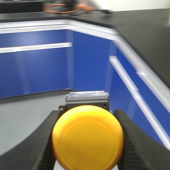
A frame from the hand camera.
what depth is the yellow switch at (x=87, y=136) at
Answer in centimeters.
approximately 9.0 cm
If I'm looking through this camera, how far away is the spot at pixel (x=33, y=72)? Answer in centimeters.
approximately 146.7 cm
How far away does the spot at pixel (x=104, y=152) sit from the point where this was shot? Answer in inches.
approximately 3.4 in
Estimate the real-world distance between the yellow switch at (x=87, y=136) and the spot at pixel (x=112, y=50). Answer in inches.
approximately 44.8 in
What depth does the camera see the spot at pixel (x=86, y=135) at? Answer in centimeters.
approximately 8.9 cm
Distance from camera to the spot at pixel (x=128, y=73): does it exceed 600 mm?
yes
